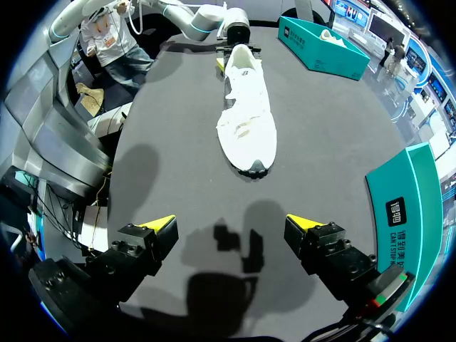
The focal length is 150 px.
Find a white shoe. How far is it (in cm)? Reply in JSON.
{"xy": [246, 126], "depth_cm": 23.3}
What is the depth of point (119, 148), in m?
0.318
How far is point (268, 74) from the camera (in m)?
0.401
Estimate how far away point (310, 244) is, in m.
0.072
